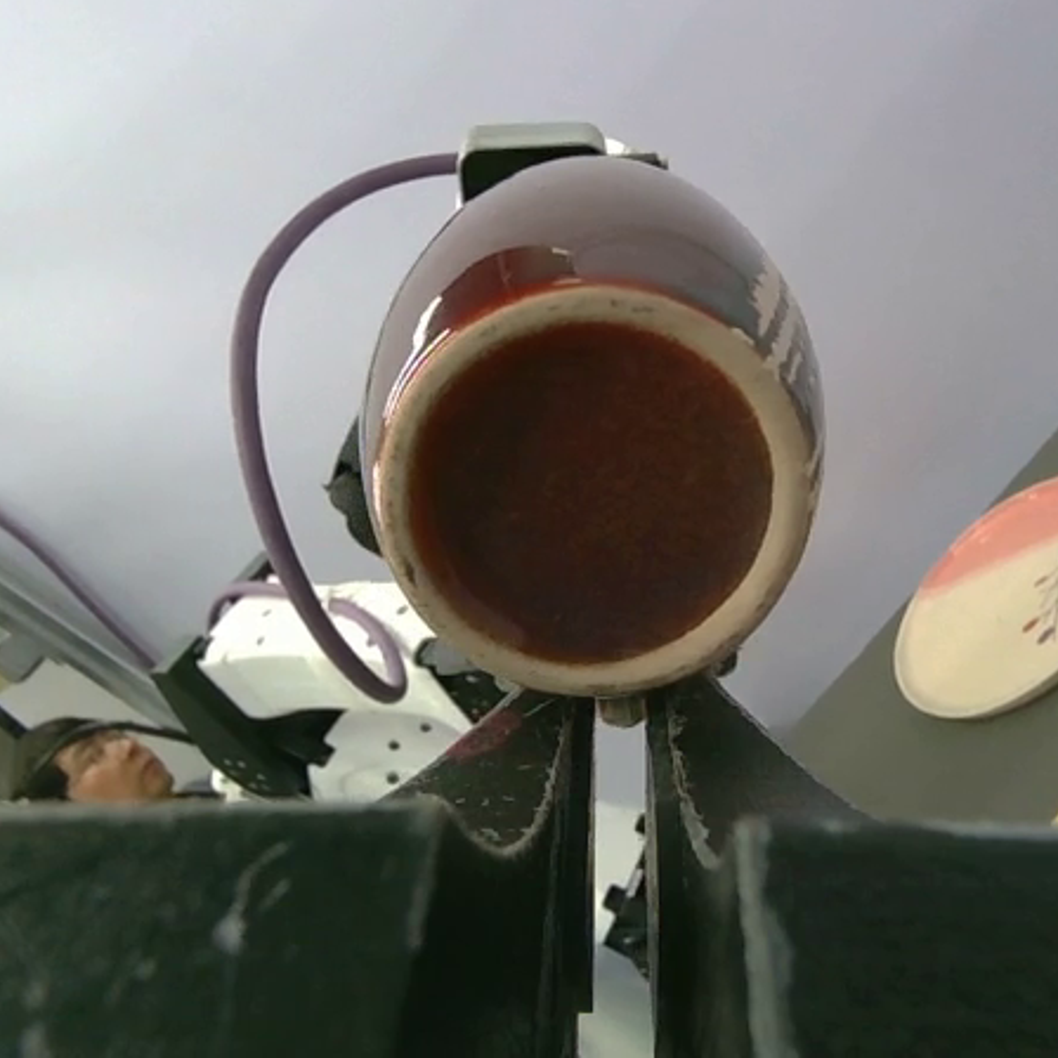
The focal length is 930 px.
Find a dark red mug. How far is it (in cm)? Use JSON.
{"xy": [593, 409], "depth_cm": 9.0}
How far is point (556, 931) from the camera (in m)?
0.05
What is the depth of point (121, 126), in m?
0.69
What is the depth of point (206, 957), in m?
0.03
